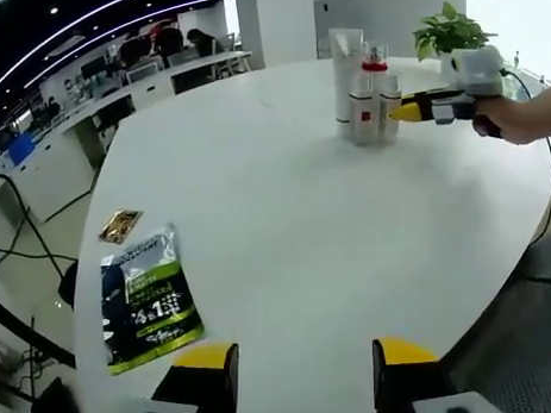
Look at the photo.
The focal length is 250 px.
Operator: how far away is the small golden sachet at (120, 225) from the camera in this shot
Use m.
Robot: 0.322 m
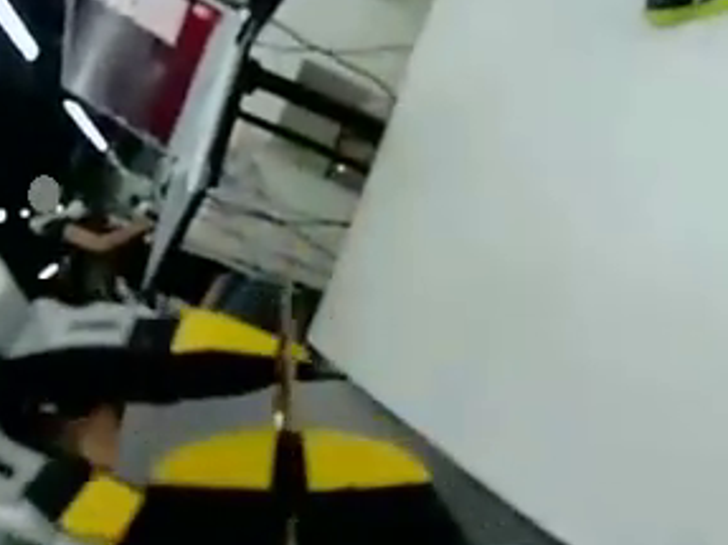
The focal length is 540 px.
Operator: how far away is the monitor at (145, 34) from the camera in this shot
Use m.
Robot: 0.597 m
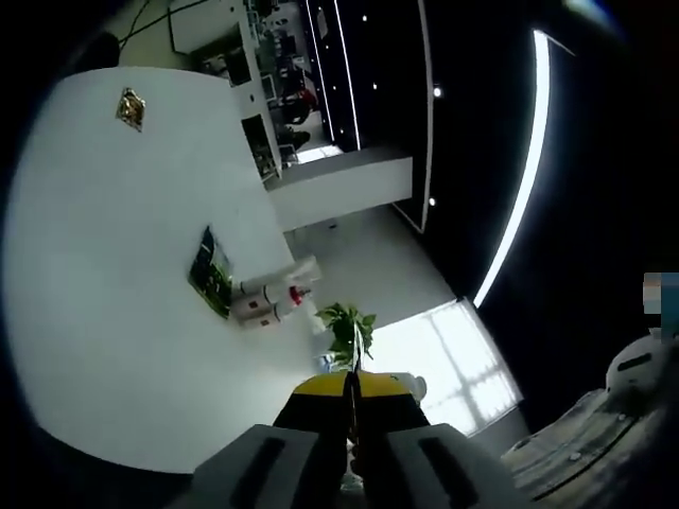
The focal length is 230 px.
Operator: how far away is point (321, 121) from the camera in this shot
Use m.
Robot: 5.158 m
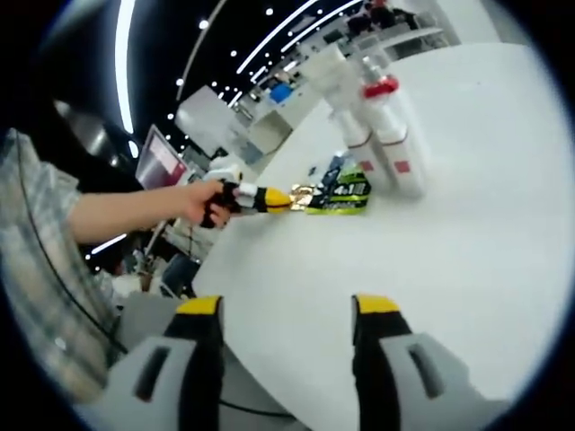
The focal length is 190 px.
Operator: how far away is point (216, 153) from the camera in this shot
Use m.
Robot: 4.210 m
